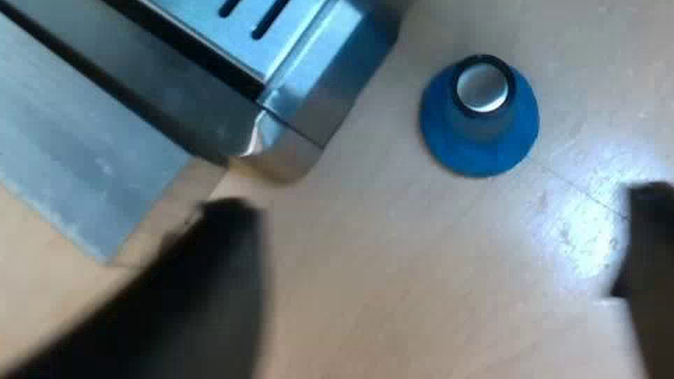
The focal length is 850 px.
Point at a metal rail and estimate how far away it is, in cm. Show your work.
Position in the image: (45, 155)
Opposite edges: (0, 180), (80, 75)
Apparent size = √((80 − 0)² + (180 − 75)²) = 132 px
Real size ≈ 4.9 cm
Distance = focal length × real size ÷ apparent size = 850 × 4.9 ÷ 132 = 31.6 cm
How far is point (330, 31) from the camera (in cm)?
32.8
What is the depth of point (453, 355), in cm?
35.0
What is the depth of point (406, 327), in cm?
35.3
